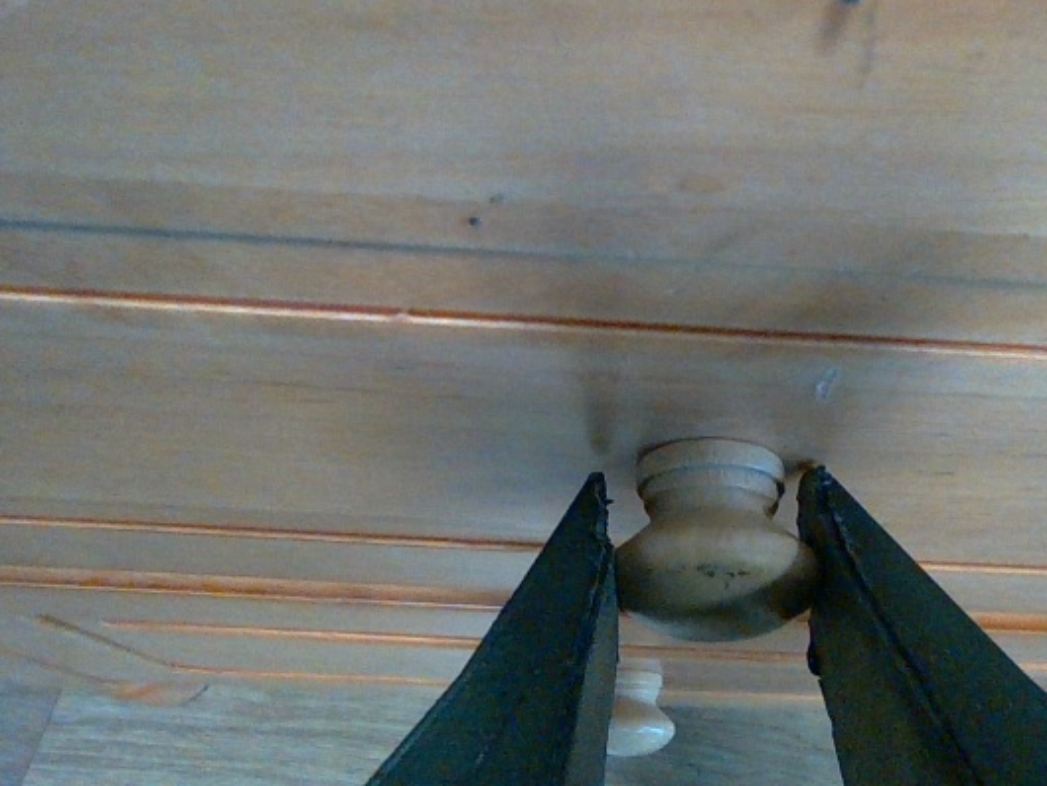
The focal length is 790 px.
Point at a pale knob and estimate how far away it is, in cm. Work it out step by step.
Pixel: (714, 569)
Edges: (709, 438), (721, 637)
Size in the image = √((721 − 709)² + (637 − 438)²) = 199 px
True size ≈ 2.2 cm
Distance = focal length × true size / size in the image = 790 × 2.2 / 199 = 8.7 cm
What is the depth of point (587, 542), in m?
0.081
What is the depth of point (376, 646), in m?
0.200
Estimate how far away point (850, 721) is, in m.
0.079
